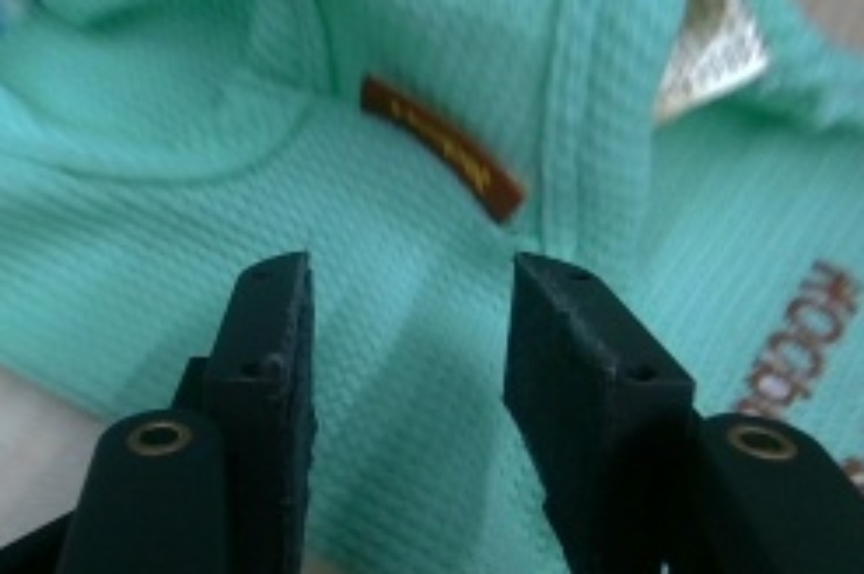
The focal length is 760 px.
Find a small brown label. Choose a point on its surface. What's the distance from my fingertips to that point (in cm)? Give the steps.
Where the fingertips would meet: at (411, 320), depth: about 11.4 cm
Small brown label: at (390, 103), depth: about 11.6 cm
Ahead = object depth - fingertip depth = 11.6 - 11.4 = 0.2 cm
Right of the fingertips: about -0.3 cm
Down from the fingertips: about -3.3 cm
Distance = sqrt(ahead^2 + right^2 + down^2) = sqrt(0.2^2 + (-0.3)^2 + (-3.3)^2) = 3.3 cm
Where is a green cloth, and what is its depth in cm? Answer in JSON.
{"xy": [43, 176], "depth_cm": 10.8}
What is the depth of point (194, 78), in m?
0.127
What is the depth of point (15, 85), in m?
0.123
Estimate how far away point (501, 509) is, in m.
0.097
